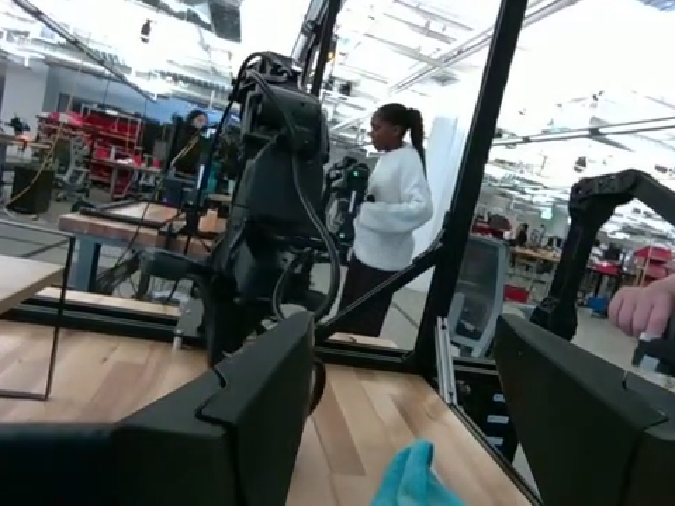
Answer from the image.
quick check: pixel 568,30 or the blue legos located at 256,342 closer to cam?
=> No blue legos in this image
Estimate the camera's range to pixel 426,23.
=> Approx. 415 centimeters
